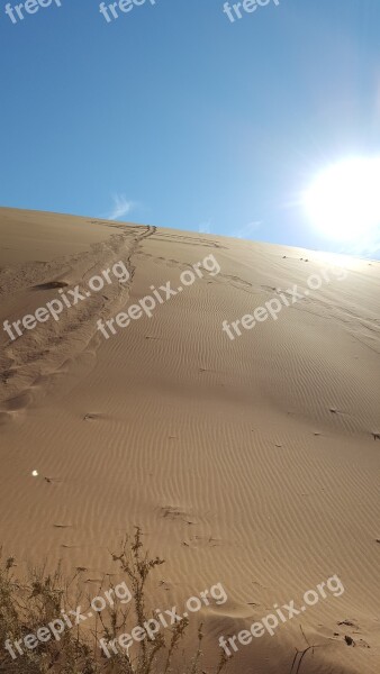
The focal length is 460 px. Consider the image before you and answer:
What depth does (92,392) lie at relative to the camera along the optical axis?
561 centimetres

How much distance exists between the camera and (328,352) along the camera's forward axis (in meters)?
7.71

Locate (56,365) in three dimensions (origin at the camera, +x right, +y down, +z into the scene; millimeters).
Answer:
(-1775, 382, 6113)

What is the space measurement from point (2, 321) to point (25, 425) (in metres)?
2.88

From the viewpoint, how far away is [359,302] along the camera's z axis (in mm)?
11172

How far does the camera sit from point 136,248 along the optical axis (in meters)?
12.9

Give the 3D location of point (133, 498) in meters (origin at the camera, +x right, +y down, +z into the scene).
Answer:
(-0.48, 1.36, 3.88)

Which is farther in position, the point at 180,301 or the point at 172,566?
the point at 180,301

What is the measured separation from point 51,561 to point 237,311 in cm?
631

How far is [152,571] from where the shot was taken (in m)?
3.09

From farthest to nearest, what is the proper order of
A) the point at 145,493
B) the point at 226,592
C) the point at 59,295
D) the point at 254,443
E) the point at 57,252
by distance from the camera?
the point at 57,252 > the point at 59,295 > the point at 254,443 > the point at 145,493 > the point at 226,592

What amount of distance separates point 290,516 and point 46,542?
1995 mm

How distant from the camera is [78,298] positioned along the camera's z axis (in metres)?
8.23

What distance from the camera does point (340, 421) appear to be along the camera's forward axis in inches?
226

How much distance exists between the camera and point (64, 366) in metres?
6.11

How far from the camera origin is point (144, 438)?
4.79 m

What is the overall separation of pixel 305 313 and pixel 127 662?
8.10 m

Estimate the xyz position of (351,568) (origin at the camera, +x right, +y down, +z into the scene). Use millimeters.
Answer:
(1211, 1743, 3443)

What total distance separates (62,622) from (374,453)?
4015 mm

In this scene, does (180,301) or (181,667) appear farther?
(180,301)

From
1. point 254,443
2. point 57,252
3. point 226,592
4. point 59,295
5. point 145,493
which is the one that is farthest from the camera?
point 57,252

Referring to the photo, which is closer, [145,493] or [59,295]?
[145,493]

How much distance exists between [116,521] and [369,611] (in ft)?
6.14
